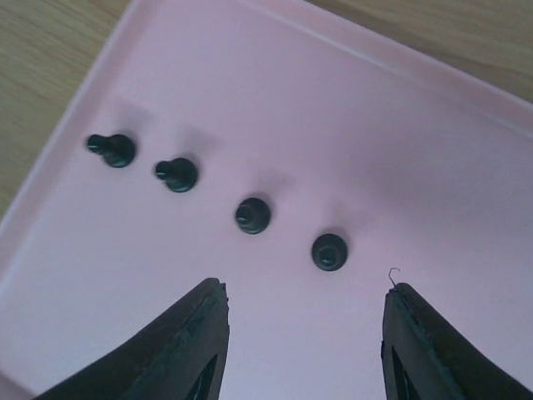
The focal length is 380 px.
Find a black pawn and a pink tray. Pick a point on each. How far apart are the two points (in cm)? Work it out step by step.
Black pawn: at (115, 149), depth ≈ 16.6 cm
Pink tray: at (451, 183), depth ≈ 16.3 cm
Gap across the image ≈ 14.8 cm
Depth gap = 16.6 - 16.3 = 0.3 cm
Total distance = sqrt(gap across the image^2 + depth gap^2) = sqrt(14.8^2 + 0.3^2) = 14.8 cm
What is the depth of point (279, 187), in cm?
16.8
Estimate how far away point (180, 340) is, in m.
0.066
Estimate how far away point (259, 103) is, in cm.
17.3
